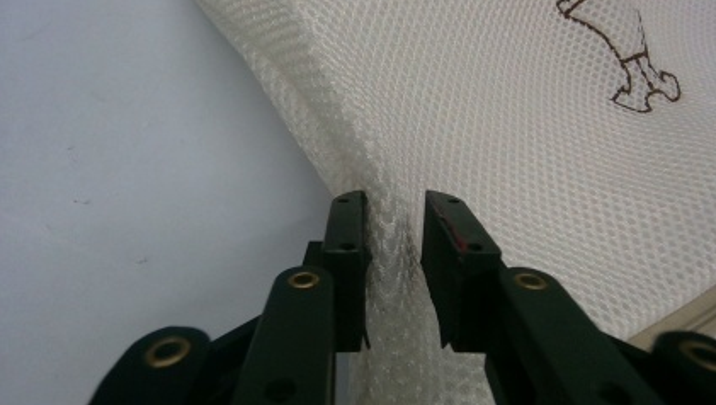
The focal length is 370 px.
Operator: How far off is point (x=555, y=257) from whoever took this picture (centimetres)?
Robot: around 12.3cm
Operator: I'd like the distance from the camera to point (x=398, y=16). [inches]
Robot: around 6.5in
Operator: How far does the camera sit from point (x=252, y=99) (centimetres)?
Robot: around 15.4cm
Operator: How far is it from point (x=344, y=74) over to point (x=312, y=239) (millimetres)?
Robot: around 64mm
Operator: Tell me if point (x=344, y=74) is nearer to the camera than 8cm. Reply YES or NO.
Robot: NO
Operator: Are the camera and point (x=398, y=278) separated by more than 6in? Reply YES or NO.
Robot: NO
